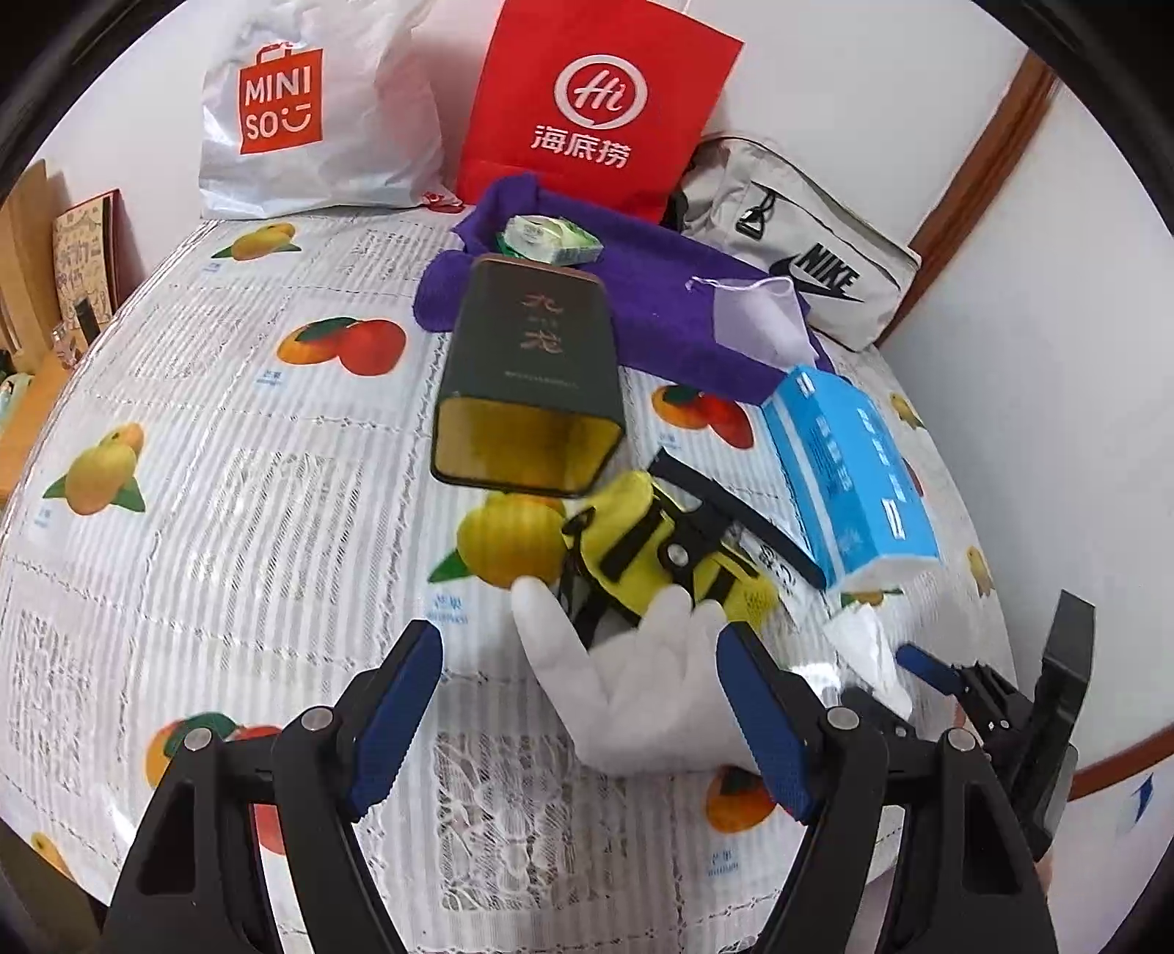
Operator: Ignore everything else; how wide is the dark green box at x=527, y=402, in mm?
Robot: about 74 mm
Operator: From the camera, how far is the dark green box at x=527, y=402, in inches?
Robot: about 6.7 in
